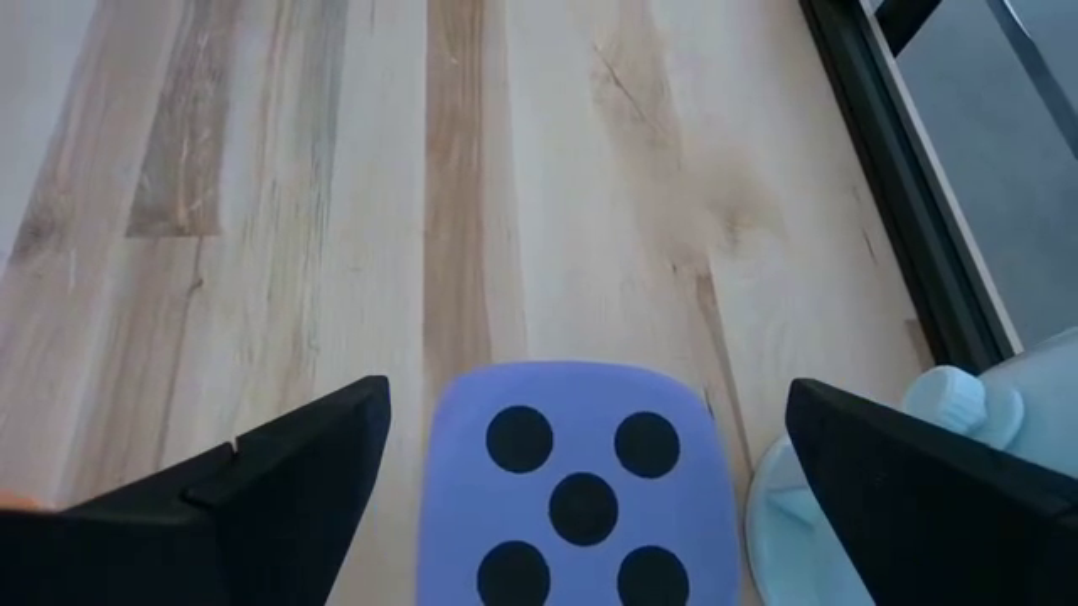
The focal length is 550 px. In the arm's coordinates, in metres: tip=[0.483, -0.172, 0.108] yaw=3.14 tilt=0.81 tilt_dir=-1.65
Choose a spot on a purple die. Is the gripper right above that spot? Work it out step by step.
Purple die: at (580, 489)
Going straight down, the gripper lands at: (570, 436)
Offset right in the image ≈ 0.002 m
Offset up in the image ≈ -0.013 m
Image right, in the arm's axes = (cos(yaw), sin(yaw)) = (cos(3.14), sin(3.14)) = (-1.000, 0.002)
Image up, in the arm's axes = (-sin(yaw), cos(yaw)) = (-0.002, -1.000)
Move = offset right · image right + offset up · image up = 0.002 · (-1.000, 0.002) + (-0.013) · (-0.002, -1.000) = (-0.002, 0.013) m
Target = tip + move = (0.483, -0.172) + (-0.002, 0.013) = (0.481, -0.159) m
Distance to move = √((-0.002)² + 0.013²) = 0.013 m
Lined up (within 0.02 m)? 0.013 < 0.02, so yes
